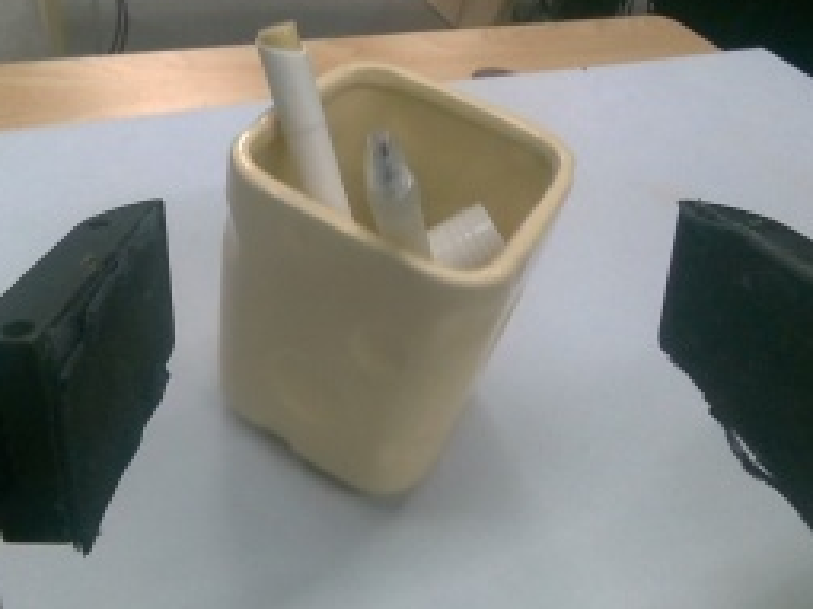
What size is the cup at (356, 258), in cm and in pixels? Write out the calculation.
True size ≈ 12.4 cm
Opposite edges: (272, 428), (441, 88)
Apparent size = √((441 − 272)² + (428 − 88)²) = 380 px
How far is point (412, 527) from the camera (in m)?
0.227
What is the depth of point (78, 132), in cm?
35.6
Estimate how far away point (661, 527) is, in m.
0.241
